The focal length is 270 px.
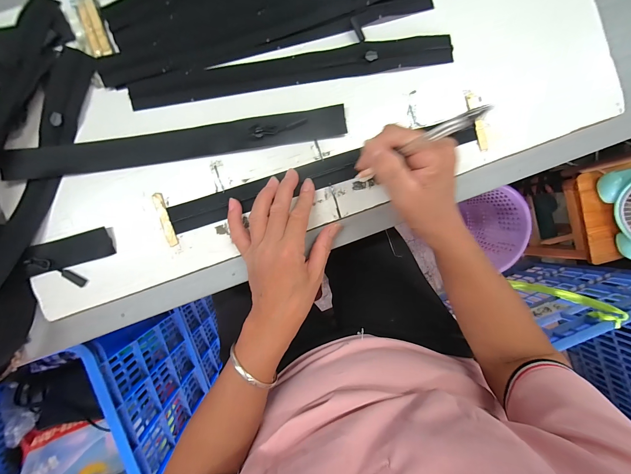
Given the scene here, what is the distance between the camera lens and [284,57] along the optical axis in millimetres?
298

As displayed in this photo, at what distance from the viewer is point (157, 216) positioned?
293mm

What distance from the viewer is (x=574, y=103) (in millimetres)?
317

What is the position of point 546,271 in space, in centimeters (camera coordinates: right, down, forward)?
(82.8, 12.2, 97.2)

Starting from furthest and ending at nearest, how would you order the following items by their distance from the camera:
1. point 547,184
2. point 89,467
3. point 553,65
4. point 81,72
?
point 547,184, point 89,467, point 553,65, point 81,72

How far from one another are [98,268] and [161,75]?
8.51 inches

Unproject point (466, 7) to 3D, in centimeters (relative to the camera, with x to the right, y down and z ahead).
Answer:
(17.0, -25.8, 30.5)

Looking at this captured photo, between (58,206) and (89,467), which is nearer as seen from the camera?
(58,206)

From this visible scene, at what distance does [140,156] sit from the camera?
301mm

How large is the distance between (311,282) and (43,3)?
0.397 m

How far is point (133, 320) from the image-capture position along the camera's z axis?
30.8 cm

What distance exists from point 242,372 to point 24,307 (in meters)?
0.237

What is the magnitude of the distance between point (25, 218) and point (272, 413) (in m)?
0.342

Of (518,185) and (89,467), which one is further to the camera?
(518,185)

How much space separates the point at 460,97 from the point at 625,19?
0.261m

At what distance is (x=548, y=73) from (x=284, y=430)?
0.498 meters

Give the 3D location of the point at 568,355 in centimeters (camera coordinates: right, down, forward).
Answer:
(100.6, 47.0, 107.8)

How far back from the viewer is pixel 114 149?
0.297 metres

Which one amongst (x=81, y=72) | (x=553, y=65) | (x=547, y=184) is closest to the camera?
(x=81, y=72)

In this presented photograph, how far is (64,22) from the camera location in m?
0.281

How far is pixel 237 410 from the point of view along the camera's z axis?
28.7 centimetres

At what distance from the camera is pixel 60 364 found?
0.616 m
